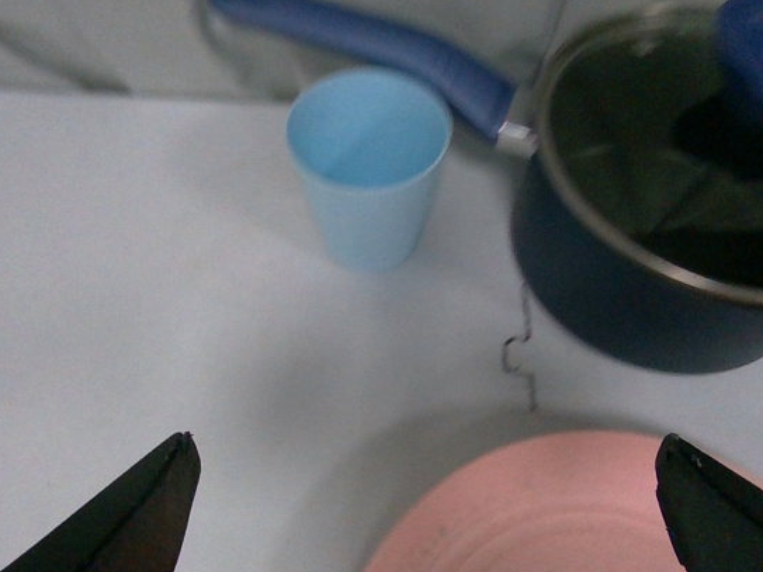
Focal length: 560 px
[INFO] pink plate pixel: column 547, row 551
